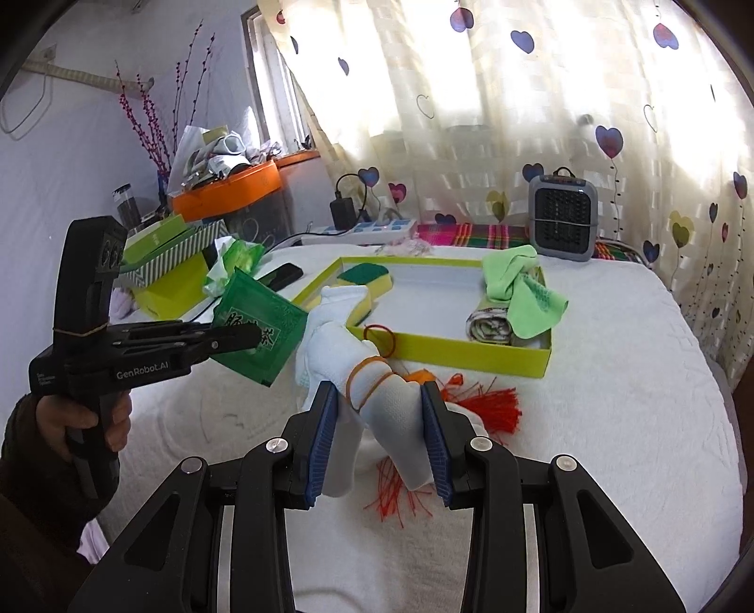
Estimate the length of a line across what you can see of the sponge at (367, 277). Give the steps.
True span ≈ 5.8 cm
Edges: (351, 268), (389, 289)
Span in pixels = √((389 - 351)² + (289 - 268)²) = 43 px
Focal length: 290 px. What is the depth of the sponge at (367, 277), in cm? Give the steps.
Distance = focal length × true span / span in pixels = 290 × 5.8 / 43 = 39.1 cm
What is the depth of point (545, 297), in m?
0.21
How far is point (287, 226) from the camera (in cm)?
75.0
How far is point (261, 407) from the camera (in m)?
0.25
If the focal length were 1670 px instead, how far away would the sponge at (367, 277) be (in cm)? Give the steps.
Distance = focal length × true span / span in pixels = 1670 × 5.8 / 43 = 225.3 cm
